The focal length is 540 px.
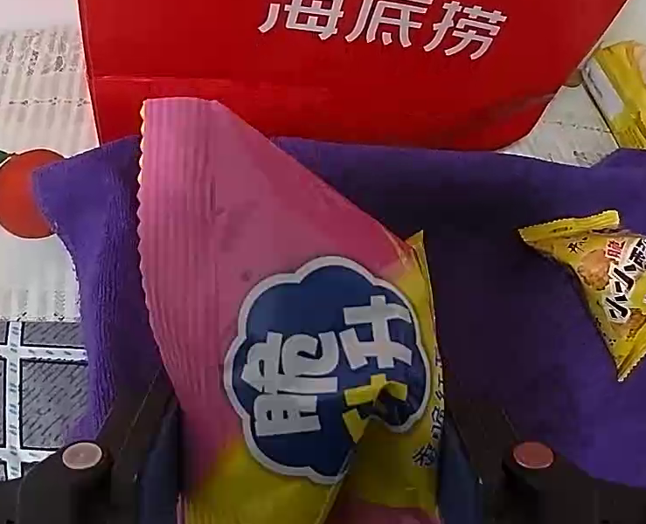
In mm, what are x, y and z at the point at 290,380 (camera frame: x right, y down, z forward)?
(-5, 19, 84)

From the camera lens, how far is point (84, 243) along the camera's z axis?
178 millimetres

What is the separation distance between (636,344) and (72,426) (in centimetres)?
24.3

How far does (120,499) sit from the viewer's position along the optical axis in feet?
0.23

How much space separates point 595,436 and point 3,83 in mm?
346

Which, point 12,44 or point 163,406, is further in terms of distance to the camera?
point 12,44

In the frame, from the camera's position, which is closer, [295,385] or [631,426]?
[295,385]

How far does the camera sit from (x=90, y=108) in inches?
9.60

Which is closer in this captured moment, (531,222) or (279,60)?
(279,60)

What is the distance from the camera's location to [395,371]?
0.278 feet

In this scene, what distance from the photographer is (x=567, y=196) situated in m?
0.25

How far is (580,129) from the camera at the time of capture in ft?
1.09

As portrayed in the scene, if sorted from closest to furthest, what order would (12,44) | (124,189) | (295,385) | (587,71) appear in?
(295,385), (124,189), (12,44), (587,71)

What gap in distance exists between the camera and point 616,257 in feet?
0.72

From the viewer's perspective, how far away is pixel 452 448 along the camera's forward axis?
8.8 cm

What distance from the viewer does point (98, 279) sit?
17.0 cm

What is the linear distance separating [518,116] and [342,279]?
205 mm

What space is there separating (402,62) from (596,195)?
0.443ft

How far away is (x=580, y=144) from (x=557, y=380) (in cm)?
17.8

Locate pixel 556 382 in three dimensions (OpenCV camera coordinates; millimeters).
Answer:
(107, 57, 226)

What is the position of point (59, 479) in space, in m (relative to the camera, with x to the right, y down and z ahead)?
(-0.039, 0.033, 0.069)

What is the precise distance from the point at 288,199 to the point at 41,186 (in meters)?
0.14

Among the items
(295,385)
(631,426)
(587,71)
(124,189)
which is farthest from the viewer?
(587,71)
